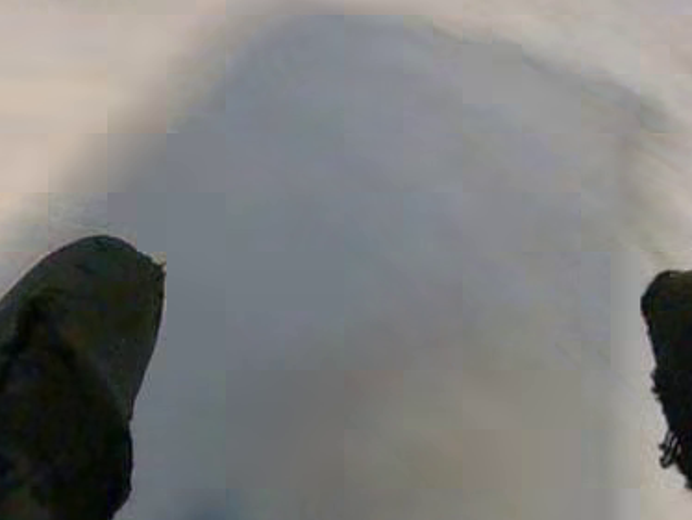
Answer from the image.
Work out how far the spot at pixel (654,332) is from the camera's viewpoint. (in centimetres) 10.1
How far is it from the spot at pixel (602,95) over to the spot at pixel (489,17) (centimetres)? 13.3
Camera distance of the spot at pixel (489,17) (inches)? 24.5
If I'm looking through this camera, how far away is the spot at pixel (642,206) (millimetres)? 456
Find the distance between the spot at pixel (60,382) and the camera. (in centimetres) 7.5
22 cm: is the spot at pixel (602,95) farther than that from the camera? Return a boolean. true
